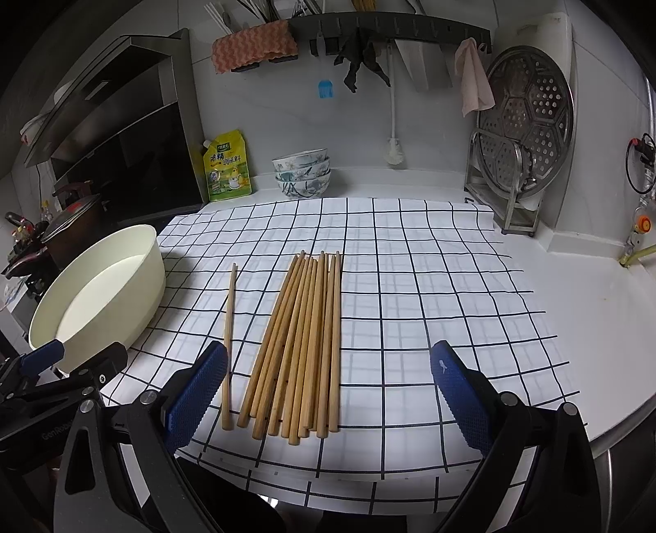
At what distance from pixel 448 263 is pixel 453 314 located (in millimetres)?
93

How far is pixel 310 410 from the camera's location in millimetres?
181

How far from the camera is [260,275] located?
1.078 ft

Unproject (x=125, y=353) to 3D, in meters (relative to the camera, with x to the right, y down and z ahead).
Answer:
(-0.135, 0.049, 0.121)

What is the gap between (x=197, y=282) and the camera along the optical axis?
13.03 inches

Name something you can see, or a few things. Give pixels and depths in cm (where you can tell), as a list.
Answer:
- checked cloth [431, 287]: 28.5 cm
- single chopstick [228, 340]
- rack [517, 179]: 30.6 cm
- basin [151, 270]: 26.2 cm
- yellow seasoning pouch [228, 168]: 55.6 cm

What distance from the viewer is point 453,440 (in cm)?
14.8

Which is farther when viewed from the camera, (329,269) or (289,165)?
(289,165)

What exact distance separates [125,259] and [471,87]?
0.738 m

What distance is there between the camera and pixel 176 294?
31.2 centimetres

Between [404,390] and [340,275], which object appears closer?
[404,390]

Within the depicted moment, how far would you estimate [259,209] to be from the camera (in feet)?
1.534

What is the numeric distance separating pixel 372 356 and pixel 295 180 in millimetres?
360

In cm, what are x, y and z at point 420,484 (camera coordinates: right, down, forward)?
(6.5, 14.6, 12.6)

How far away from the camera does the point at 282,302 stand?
0.280m

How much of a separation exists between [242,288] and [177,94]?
1.656 ft

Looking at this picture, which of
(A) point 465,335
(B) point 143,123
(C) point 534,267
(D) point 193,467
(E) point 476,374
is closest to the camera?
(E) point 476,374

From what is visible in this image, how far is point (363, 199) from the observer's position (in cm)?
42.9
